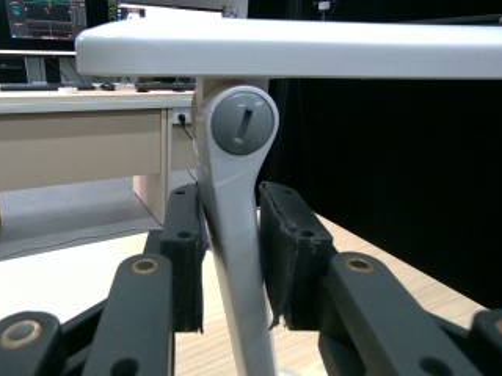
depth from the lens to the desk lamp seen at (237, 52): 2.5 inches
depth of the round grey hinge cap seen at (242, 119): 2.9 inches
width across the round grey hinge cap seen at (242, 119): 0.5 inches
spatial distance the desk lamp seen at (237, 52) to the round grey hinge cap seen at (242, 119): 0.6 inches
